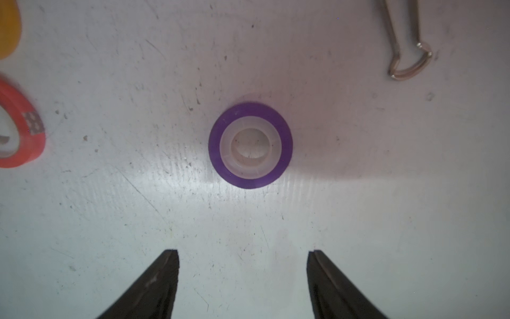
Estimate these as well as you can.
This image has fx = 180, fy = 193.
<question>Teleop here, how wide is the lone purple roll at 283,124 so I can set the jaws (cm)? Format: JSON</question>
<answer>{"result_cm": 5.5}</answer>
